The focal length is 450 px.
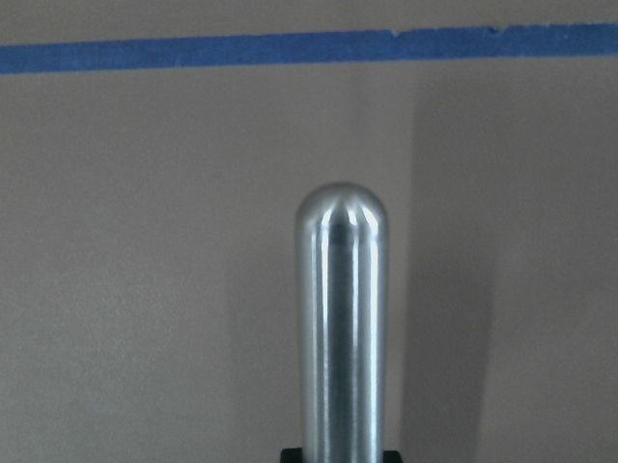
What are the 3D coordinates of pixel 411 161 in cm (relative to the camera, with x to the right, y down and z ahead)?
(3.6, -2.6, 15.8)

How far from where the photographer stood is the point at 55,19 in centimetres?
15.9

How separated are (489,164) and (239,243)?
3.78 inches

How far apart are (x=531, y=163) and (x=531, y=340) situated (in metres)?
0.069

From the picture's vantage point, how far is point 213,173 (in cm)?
16.8

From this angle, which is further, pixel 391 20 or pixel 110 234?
pixel 110 234

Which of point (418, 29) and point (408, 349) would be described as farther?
point (408, 349)

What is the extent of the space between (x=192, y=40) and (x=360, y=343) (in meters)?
0.118

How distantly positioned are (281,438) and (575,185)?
15.8 cm

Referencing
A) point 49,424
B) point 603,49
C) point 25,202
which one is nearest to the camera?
point 603,49

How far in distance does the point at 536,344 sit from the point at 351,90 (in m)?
0.120

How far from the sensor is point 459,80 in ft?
0.491

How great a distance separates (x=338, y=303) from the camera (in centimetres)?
14.2

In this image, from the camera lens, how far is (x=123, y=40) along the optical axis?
158mm

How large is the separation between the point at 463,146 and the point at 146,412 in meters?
0.177

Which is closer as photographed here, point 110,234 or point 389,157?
point 389,157

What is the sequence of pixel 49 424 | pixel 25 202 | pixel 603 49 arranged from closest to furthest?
pixel 603 49
pixel 25 202
pixel 49 424

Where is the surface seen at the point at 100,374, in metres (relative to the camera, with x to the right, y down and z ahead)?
(-0.094, 0.063, 0.202)

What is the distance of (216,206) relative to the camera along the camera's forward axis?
0.172m

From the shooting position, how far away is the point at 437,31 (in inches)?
5.74

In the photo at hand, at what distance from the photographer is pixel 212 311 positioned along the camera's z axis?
0.186 m

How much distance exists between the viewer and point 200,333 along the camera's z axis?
190mm

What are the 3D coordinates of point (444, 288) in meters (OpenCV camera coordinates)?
(0.052, 0.021, 0.172)
